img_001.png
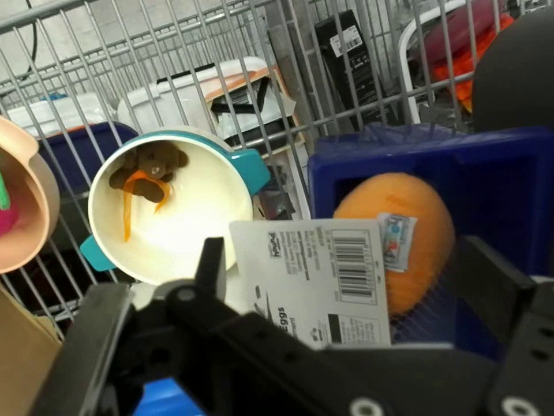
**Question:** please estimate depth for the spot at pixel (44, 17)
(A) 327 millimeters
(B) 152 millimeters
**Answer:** A

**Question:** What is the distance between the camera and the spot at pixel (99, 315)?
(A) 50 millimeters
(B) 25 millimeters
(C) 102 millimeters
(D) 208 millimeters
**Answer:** C

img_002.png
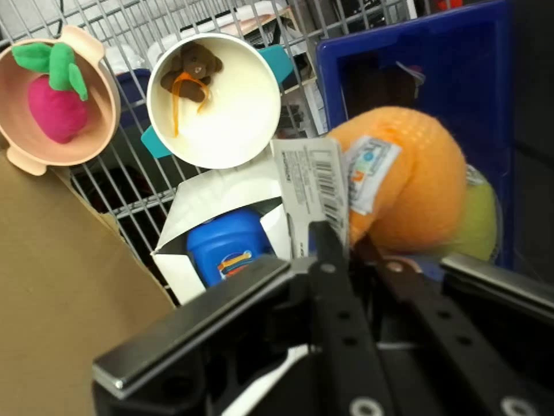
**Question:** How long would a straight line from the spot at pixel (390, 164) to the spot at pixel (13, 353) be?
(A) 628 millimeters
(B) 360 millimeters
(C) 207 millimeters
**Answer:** B

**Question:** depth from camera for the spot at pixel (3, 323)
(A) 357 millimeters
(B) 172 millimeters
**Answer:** A

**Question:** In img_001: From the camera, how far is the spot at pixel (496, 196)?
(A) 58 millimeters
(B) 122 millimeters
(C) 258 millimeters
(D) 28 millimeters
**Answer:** C

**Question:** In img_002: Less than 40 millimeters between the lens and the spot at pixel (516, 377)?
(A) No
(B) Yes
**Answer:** A

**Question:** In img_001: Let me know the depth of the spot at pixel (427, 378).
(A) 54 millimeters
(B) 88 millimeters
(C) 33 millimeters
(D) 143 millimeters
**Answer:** B

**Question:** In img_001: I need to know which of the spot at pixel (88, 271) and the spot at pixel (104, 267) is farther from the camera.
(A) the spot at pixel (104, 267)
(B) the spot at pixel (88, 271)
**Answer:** B

